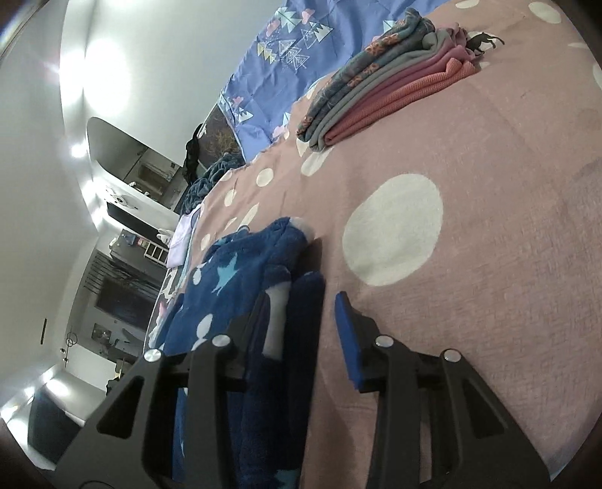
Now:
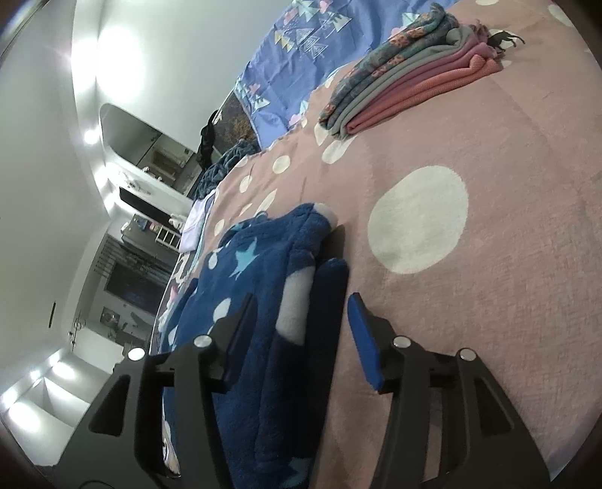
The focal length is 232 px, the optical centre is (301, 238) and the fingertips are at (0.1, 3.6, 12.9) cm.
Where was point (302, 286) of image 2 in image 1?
[278, 301]
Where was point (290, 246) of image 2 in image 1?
[265, 261]
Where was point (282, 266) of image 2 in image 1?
[257, 282]
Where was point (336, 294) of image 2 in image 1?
[312, 309]
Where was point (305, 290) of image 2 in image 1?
[281, 306]
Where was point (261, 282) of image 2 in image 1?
[239, 298]
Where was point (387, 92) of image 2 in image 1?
[363, 101]
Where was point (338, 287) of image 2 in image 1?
[313, 302]
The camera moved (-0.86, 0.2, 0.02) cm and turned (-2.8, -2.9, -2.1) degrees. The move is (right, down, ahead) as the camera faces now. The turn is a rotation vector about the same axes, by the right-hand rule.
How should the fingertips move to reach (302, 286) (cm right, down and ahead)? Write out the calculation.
Same point in image 1: (278, 301)
Lens distortion: small
Without the rotation = (278, 301) rotated by (2.8, 2.9, 2.1) degrees = (288, 288)
Parallax in x = 288 - 302 = -14 px
Pixels from centre = 288 - 301 = -13 px
Depth = (focal length · move right - pixels from centre · move ahead) / parallax = (232 · (-0.86) - (-13) · 0.02) / (-14) = (-199.52 - (-0.26)) / (-14) = -199.26 / (-14) = 14.2 cm
Right of the camera = (x - centre x) · depth / focal length = (302 - 301) · 14.2 / 232 = 0.1 cm
Down from the camera = (y - centre y) · depth / focal length = (286 - 238) · 14.2 / 232 = 2.9 cm
Offset = (right, down, depth) - fingertips = (0.1, 2.9, 14.2) - (0.1, 3.6, 12.9) = (0.0, -0.7, 1.3) cm
Is that point where the fingertips would close? no
